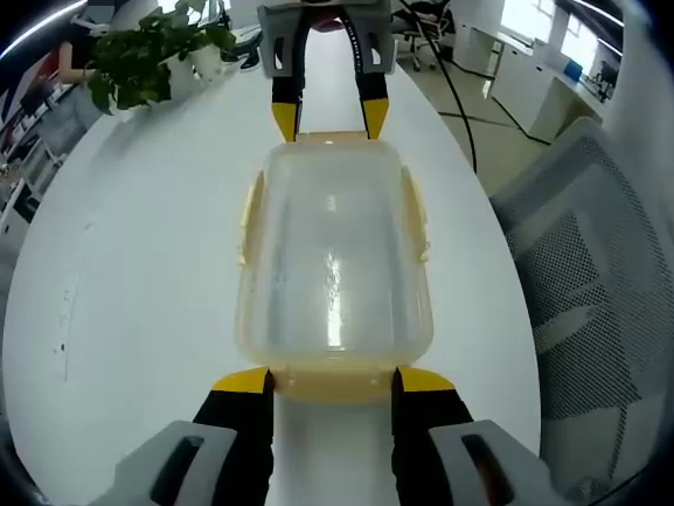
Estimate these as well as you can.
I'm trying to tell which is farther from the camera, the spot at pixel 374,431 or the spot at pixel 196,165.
The spot at pixel 196,165
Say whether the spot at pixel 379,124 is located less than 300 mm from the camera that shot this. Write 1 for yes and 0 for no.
1
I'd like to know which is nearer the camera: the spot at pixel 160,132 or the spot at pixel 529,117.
The spot at pixel 160,132
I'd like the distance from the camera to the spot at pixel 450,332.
186 mm
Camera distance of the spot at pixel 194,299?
205 mm
